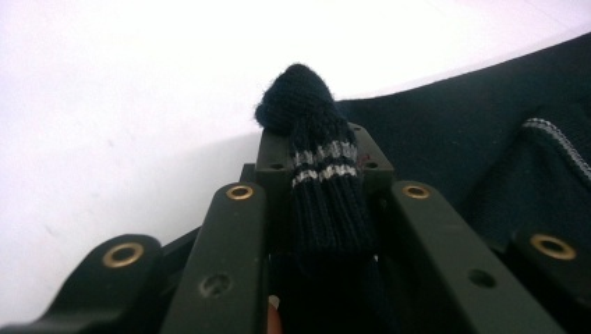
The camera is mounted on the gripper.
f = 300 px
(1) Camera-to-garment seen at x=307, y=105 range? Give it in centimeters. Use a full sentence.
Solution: Relative to the camera, the garment seen at x=307, y=105 sits at a depth of 10.8 cm.
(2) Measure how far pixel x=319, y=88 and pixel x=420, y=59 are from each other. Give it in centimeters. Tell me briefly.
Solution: Straight-line distance, pixel x=319, y=88 to pixel x=420, y=59: 13.9 cm.
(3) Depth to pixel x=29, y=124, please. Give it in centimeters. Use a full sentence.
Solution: Judging by eye, pixel x=29, y=124 is 13.6 cm from the camera.
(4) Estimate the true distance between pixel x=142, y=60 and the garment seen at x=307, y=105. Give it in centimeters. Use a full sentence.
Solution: The direct distance between pixel x=142, y=60 and the garment seen at x=307, y=105 works out to 11.5 cm.
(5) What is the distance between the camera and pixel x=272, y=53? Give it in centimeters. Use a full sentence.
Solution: Pixel x=272, y=53 has a depth from the camera of 19.1 cm.
